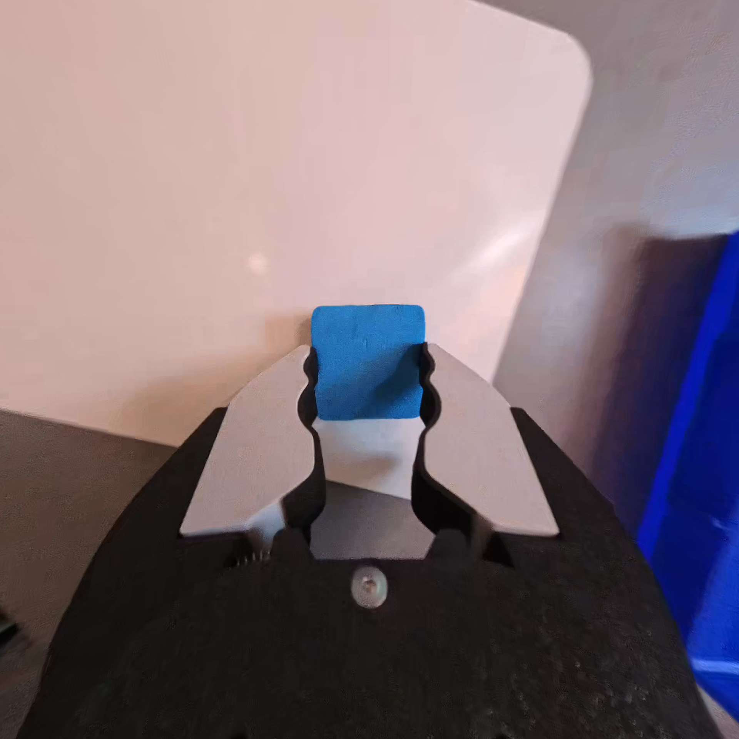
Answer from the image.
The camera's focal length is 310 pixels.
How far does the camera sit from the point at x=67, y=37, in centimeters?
approximately 13.2 centimeters
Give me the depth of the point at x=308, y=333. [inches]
approximately 6.0 inches
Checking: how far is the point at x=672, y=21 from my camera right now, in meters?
approximately 0.142 meters
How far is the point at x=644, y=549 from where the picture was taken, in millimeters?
approximately 159 millimeters
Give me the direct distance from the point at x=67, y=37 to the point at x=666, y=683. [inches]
approximately 10.5 inches
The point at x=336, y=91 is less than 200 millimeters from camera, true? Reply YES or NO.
YES
